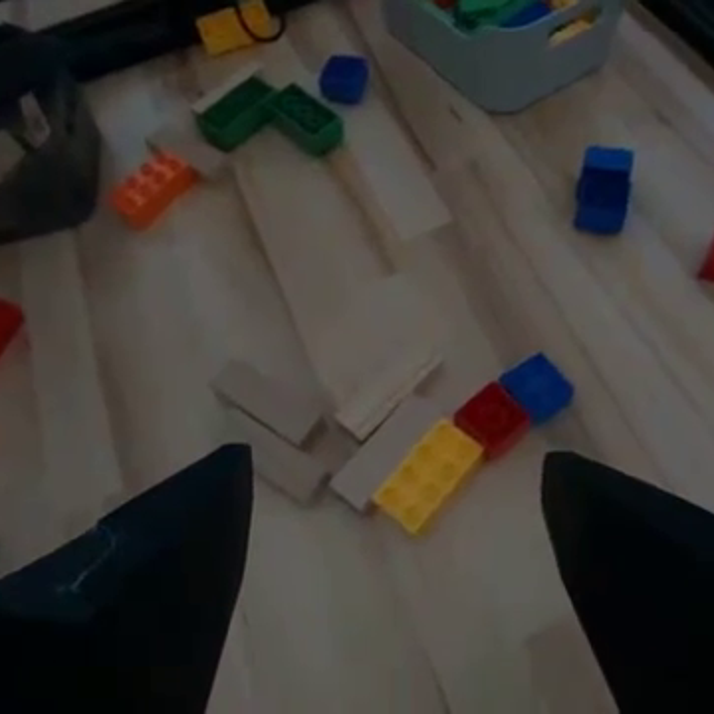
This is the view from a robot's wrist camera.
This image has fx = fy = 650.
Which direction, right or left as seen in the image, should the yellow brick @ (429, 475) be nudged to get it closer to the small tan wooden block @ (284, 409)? left
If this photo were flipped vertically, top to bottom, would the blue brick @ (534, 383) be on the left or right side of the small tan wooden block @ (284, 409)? right
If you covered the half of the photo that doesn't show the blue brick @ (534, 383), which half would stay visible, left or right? right
